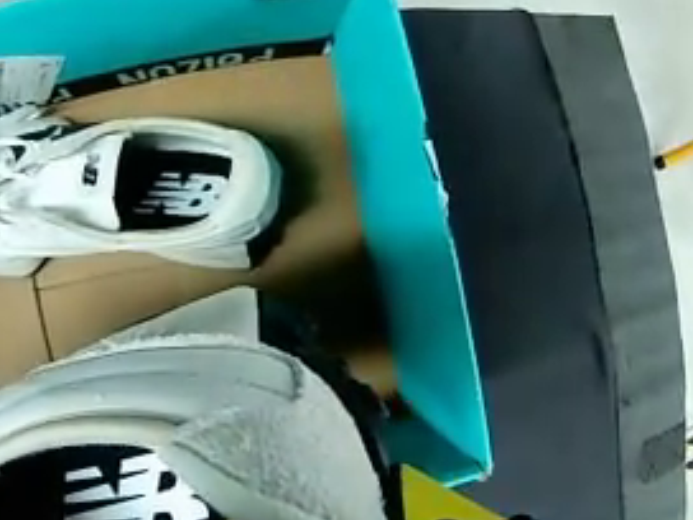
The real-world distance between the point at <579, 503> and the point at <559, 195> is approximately 0.283 metres.
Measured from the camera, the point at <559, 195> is 0.431 metres away.
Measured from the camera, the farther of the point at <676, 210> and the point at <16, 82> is the point at <676, 210>.
